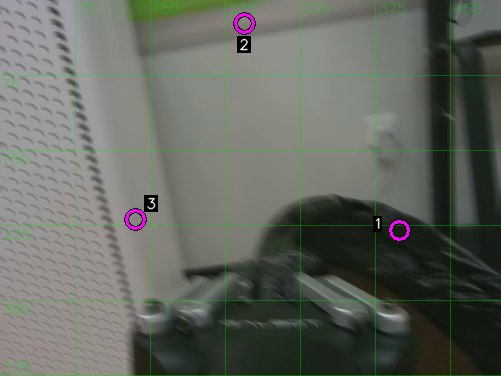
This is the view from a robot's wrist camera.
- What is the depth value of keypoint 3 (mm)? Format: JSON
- {"estimate_mm": 513}
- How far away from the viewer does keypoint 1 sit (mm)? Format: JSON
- {"estimate_mm": 291}
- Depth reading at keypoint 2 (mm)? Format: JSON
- {"estimate_mm": 913}
